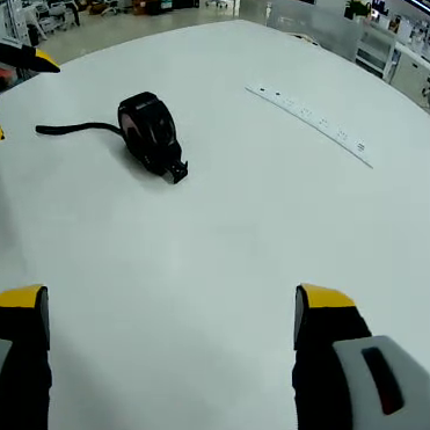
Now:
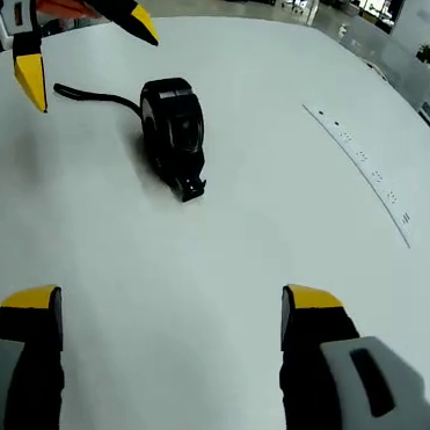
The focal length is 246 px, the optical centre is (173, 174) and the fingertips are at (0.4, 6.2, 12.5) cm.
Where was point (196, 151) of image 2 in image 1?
[173, 142]
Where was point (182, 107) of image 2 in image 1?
[155, 110]
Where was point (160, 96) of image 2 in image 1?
[136, 108]
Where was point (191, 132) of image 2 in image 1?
[167, 127]
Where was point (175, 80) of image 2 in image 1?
[143, 94]
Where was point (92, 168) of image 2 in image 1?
[93, 181]
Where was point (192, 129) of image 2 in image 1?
[167, 124]
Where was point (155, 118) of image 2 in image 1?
[137, 126]
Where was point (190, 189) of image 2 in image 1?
[177, 172]
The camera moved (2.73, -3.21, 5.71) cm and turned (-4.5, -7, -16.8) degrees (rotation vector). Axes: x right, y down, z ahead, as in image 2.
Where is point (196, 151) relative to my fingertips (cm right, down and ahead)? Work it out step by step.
In image 1: (173, 142)
Lens distortion: small
With the camera's turn undone = (173, 142) rotated by (4.5, 7, 16.8) degrees = (215, 128)
Parallax in y = 128 - 151 = -23 px
Pixels from centre = 128 - 174 = -46 px
Depth = (focal length * move down - pixels from centre * move ahead) / parallax = (246 * (-3.21) - (-46) * 5.71) / (-23) = (-789.66 - (-262.66)) / (-23) = -527 / (-23) = 22.9 cm
Right of the camera = (x - centre x) * depth / focal length = (196 - 173) * 22.9 / 246 = 2.1 cm
Down from the camera = (y - centre y) * depth / focal length = (151 - 174) * 22.9 / 246 = -2.1 cm
Offset = (right, down, depth) - fingertips = (2.1, -2.1, 22.9) - (0.4, 6.2, 12.5) = (1.7, -8.3, 10.4) cm
Is that point where the fingertips would close? no
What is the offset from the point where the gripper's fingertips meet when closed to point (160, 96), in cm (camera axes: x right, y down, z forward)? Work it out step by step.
In image 1: (136, 108)
Lens distortion: small
With the camera's turn undone = (136, 108) rotated by (4.5, 7, 16.8) degrees = (189, 84)
Parallax in x = 189 - 160 = 29 px
Pixels from centre = 189 - 173 = 16 px
Depth = (focal length * move right - pixels from centre * move ahead) / parallax = (246 * 2.73 - 16 * 5.71) / 29 = (671.58 - 91.36) / 29 = 580.22 / 29 = 20.0 cm
Right of the camera ≈ -1.1 cm
Down from the camera ≈ -6.6 cm
Offset = (right, down, depth) - fingertips = (-1.1, -6.6, 20.0) - (0.4, 6.2, 12.5) = (-1.5, -12.8, 7.5) cm
Is that point where the fingertips would close? no
